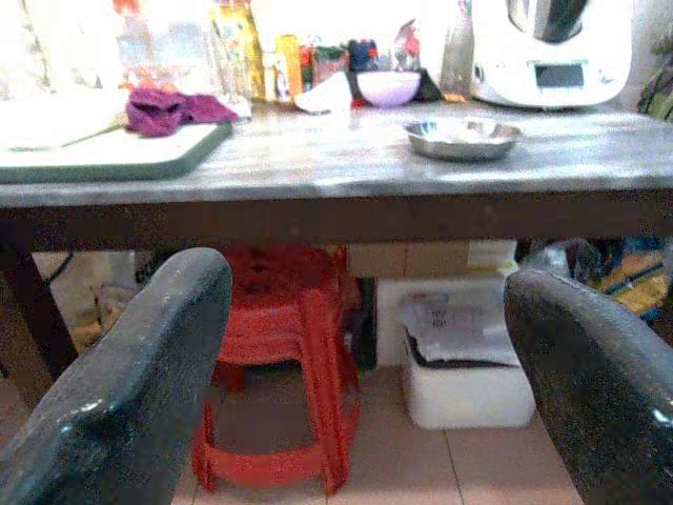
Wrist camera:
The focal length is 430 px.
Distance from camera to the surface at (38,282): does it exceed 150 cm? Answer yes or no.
No.
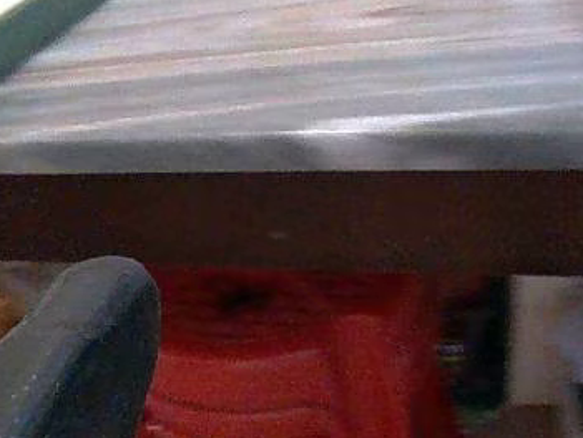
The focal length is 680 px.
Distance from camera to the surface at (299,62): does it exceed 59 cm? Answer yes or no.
No.
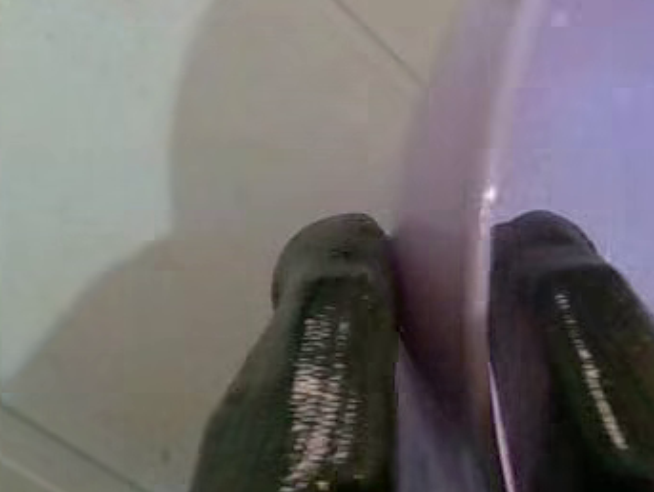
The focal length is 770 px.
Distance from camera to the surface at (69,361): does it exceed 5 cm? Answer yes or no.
Yes.
